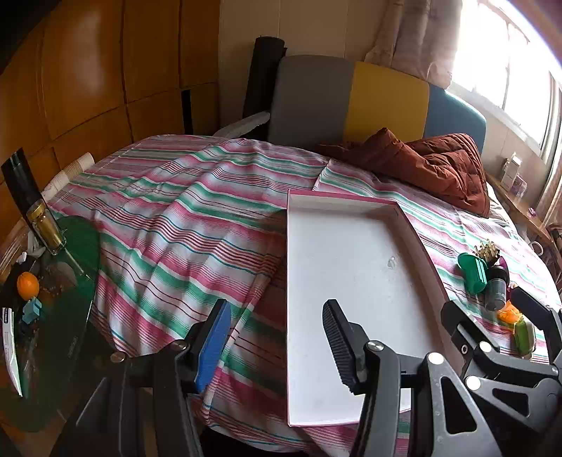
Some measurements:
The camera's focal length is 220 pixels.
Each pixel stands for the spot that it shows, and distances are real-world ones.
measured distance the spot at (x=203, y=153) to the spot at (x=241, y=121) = 45.2 centimeters
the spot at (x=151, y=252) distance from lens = 25.3 centimeters
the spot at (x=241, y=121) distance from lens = 80.7 centimeters
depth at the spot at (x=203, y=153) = 47.4 centimeters
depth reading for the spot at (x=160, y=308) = 19.9 centimeters
